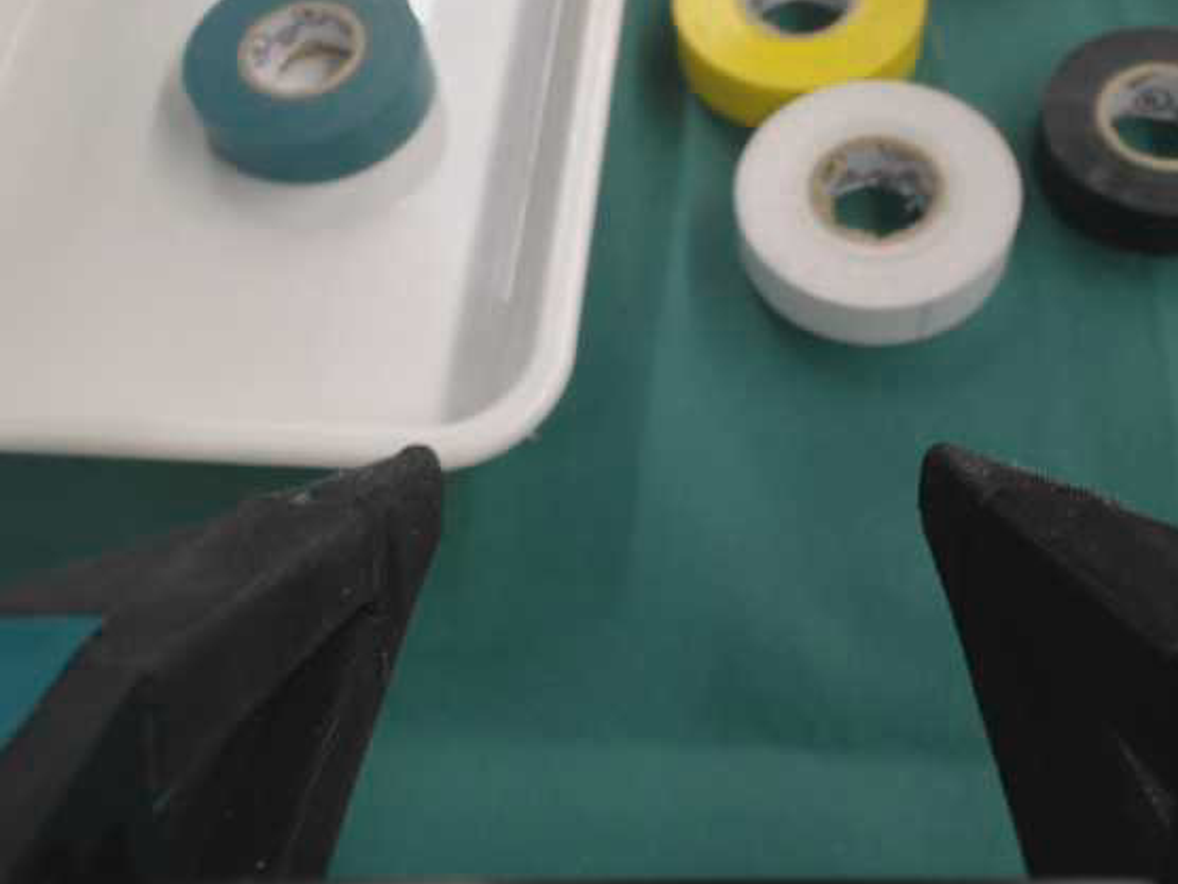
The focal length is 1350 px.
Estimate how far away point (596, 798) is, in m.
0.310
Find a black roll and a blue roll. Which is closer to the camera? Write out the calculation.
Black roll: at (1140, 200), depth ≈ 35.6 cm
Blue roll: at (308, 71), depth ≈ 41.3 cm
Depths: 35.6 < 41.3
Closer: black roll
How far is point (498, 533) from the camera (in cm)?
34.4
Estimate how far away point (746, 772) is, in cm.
31.1
